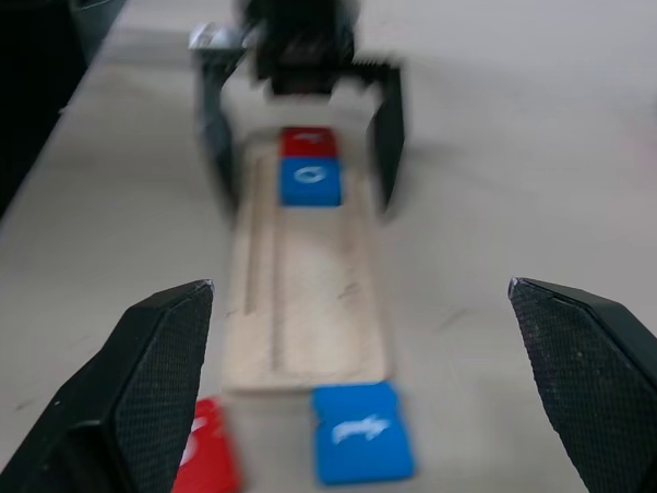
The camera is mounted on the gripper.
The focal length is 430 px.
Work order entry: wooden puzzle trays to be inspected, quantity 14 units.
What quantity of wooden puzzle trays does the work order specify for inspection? 14 units
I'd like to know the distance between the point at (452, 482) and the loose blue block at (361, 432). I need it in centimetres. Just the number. 3.1
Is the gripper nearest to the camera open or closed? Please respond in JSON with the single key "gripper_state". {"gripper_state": "open"}
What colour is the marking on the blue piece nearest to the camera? White
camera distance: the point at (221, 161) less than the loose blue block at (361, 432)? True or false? False.
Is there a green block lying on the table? No
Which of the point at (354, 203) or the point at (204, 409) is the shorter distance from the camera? point at (204, 409)
